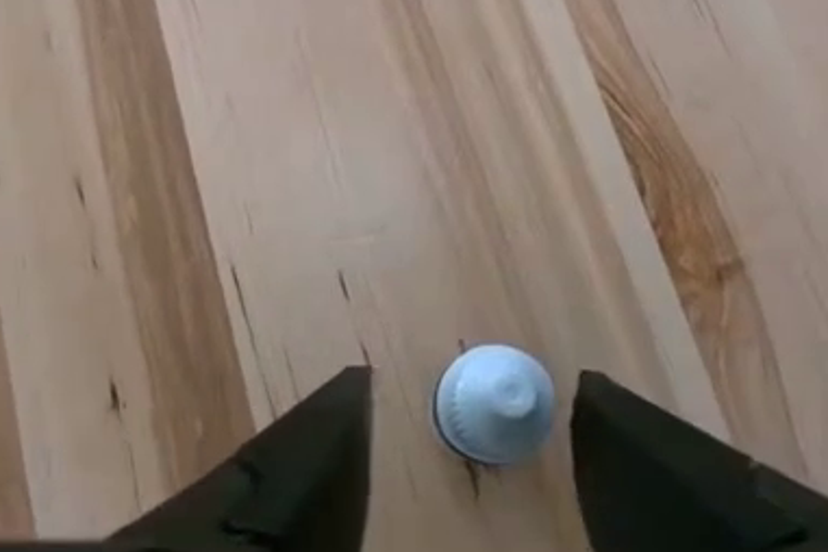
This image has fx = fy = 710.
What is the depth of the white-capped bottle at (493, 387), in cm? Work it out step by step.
True size ≈ 1.8 cm
Endpoints: (493, 344), (493, 466)
Size in pixels = 466 − 344 = 122 px
Depth = focal length × true size ÷ size in pixels = 710 × 1.8 ÷ 122 = 10.5 cm
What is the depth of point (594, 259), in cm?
15.1
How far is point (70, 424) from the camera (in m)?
0.14
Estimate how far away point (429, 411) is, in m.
0.14
